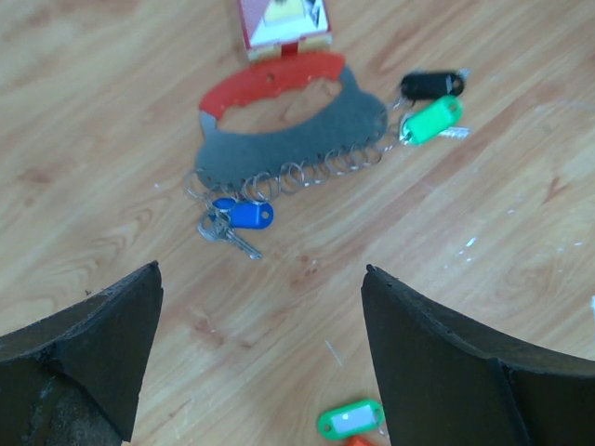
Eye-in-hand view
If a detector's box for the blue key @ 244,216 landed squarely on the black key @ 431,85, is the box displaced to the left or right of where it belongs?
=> right
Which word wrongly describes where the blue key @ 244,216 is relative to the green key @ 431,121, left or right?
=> right
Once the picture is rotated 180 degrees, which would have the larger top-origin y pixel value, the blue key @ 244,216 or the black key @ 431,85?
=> the black key
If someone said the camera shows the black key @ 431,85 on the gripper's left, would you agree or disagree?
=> disagree
